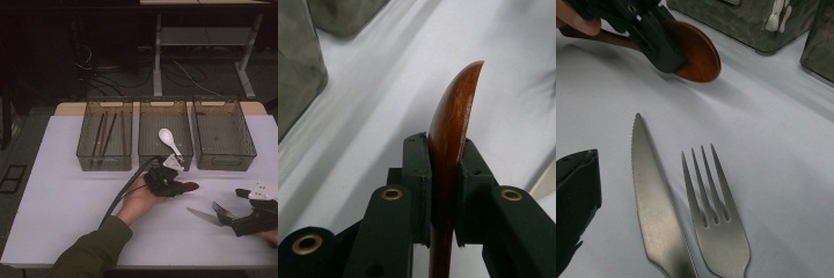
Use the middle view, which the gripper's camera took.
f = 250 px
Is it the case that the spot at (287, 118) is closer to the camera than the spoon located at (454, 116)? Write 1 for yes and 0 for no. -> 0
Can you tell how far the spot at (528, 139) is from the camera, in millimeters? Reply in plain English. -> The spot at (528, 139) is at a depth of 139 millimeters.
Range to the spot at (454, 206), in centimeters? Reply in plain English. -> The range from the camera to the spot at (454, 206) is 7.8 centimeters.
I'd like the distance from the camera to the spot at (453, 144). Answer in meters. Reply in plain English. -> Along the camera's viewing axis, the spot at (453, 144) is 0.078 meters out.
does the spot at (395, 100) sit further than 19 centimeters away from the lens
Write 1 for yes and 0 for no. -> 0
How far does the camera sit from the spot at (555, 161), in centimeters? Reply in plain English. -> From the viewpoint of this photo, the spot at (555, 161) is 13.4 centimeters away.
